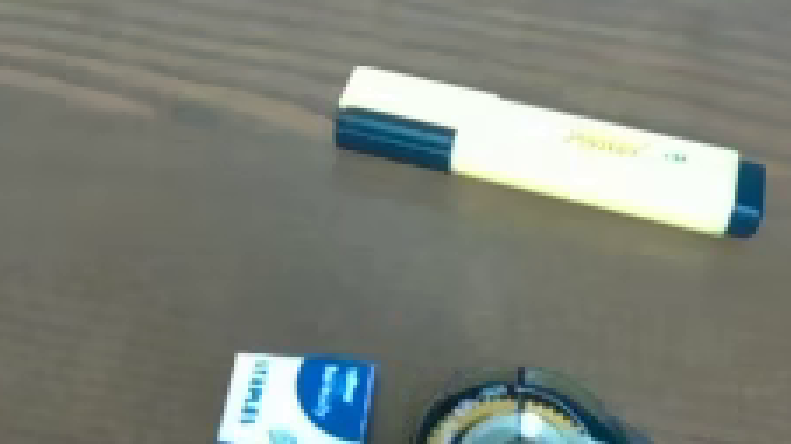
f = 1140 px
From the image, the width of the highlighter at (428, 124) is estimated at 23 millimetres.
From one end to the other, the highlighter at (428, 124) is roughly 115 millimetres.
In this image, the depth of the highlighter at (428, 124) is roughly 308 millimetres.
